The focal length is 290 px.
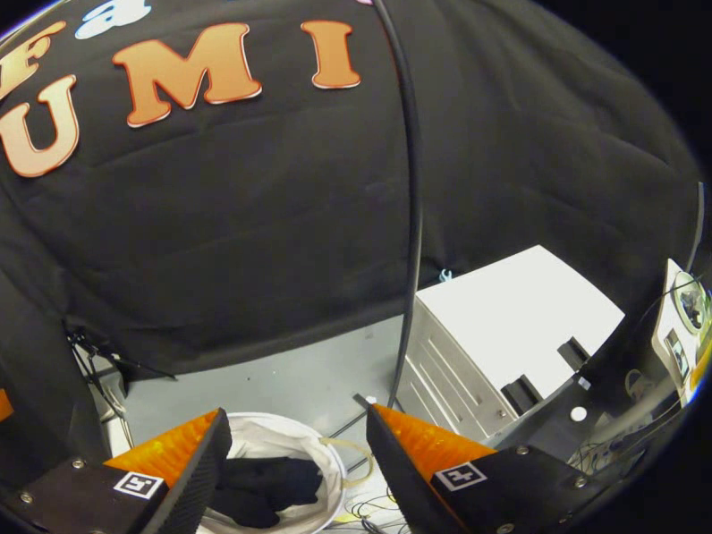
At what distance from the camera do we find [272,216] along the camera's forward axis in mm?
874

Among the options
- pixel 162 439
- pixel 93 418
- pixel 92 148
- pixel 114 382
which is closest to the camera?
pixel 162 439

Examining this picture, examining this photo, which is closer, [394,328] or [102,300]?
[102,300]

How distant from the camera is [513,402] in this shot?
0.419 meters

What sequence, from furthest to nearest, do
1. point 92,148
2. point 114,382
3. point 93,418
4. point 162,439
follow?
point 114,382 → point 93,418 → point 92,148 → point 162,439

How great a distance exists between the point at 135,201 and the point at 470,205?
1.325 m

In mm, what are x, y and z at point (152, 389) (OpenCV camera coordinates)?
(-887, 636, 927)

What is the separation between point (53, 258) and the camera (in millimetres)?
535

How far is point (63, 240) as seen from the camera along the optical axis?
0.531 metres

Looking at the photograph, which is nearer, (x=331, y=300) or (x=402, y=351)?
(x=402, y=351)

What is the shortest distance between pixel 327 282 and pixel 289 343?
0.373 meters

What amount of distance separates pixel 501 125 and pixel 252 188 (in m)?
1.101

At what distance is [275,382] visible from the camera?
1.092 meters

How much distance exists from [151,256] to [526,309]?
1109 mm

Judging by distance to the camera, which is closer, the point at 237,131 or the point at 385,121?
the point at 237,131

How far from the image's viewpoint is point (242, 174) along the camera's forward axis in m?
0.751

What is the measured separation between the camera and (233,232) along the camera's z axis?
0.841 m

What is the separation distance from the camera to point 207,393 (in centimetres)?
98.3

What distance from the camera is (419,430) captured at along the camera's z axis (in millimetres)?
114

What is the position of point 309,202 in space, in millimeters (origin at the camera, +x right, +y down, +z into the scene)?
(-147, -241, 905)

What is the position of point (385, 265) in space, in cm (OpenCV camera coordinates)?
(13.1, -0.9, 122.4)

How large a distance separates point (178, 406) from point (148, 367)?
0.236 metres

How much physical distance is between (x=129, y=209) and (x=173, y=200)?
0.482 ft
